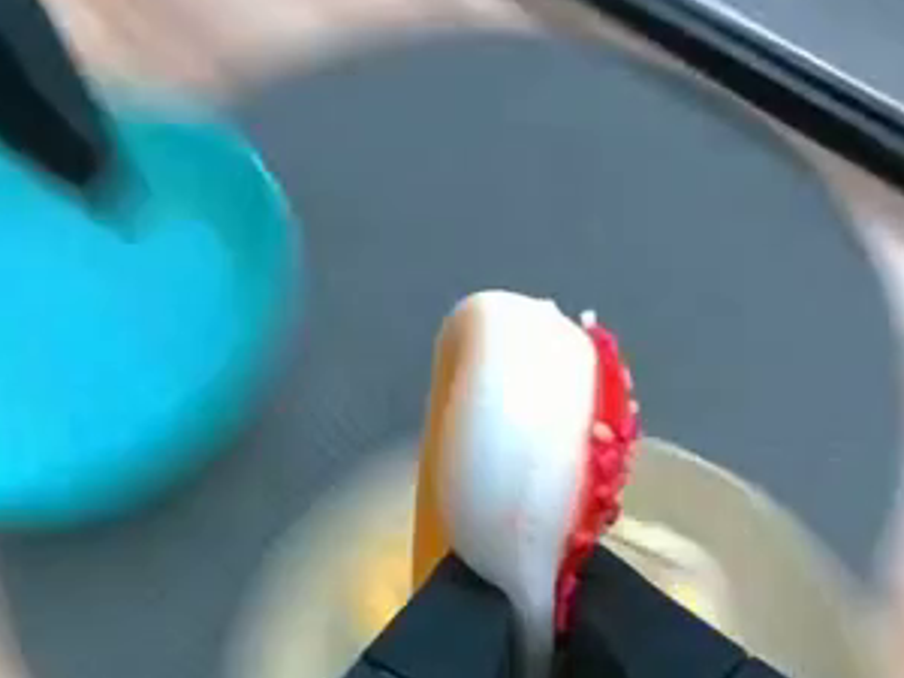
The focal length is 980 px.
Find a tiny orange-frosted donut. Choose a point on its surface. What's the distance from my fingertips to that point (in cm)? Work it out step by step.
Where the fingertips would meet: at (551, 594), depth ≈ 10.9 cm
Tiny orange-frosted donut: at (525, 456), depth ≈ 9.5 cm
Ahead = object depth - fingertip depth = 9.5 - 10.9 = -1.4 cm
Right of the fingertips ≈ -0.4 cm
Down from the fingertips ≈ -1.6 cm
Distance = sqrt(ahead^2 + right^2 + down^2) = sqrt((-1.4)^2 + (-0.4)^2 + (-1.6)^2) = 2.2 cm
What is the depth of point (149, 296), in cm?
41.5
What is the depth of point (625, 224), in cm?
41.3
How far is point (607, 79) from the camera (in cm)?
44.9
